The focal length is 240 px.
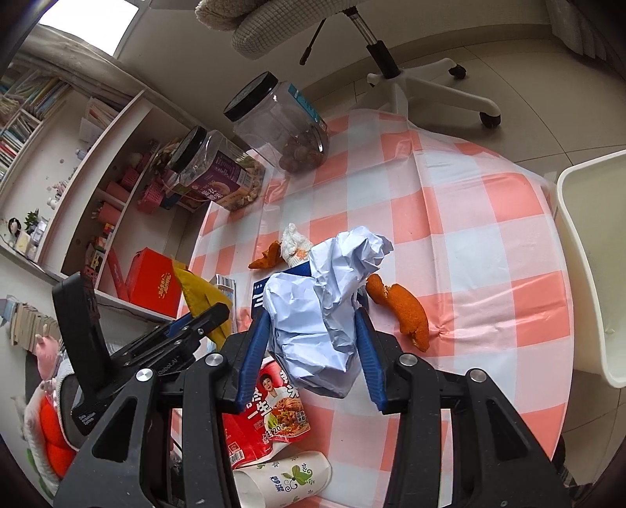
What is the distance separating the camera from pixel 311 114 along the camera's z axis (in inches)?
12.95

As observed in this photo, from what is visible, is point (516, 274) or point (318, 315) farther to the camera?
point (516, 274)

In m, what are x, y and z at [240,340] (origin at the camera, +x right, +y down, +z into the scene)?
(-0.030, 0.035, 0.093)

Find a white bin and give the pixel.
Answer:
(591, 258)

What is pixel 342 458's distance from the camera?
0.17 m

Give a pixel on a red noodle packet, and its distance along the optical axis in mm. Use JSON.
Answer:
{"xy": [266, 414], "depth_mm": 192}

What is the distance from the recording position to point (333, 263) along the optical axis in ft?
0.36

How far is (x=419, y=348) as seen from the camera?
6.44 inches

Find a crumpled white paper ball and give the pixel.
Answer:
(321, 309)

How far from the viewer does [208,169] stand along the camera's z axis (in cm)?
35.2

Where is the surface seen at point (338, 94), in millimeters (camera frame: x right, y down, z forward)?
(121, -763, 954)

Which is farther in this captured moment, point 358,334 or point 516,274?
point 516,274

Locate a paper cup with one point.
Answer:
(282, 481)

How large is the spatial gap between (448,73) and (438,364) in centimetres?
97.0

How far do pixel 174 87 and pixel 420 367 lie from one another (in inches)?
58.06

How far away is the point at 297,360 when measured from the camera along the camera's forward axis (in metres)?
0.11

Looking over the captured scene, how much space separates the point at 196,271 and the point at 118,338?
0.99 metres

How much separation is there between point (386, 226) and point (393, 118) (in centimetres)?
21.1

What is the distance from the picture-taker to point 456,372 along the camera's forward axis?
0.502ft

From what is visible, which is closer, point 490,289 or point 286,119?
point 490,289

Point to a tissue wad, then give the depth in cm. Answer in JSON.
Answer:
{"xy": [294, 242], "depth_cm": 28.5}

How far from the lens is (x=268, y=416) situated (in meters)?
0.19

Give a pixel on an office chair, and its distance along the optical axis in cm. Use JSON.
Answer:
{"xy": [395, 78], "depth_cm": 49.8}
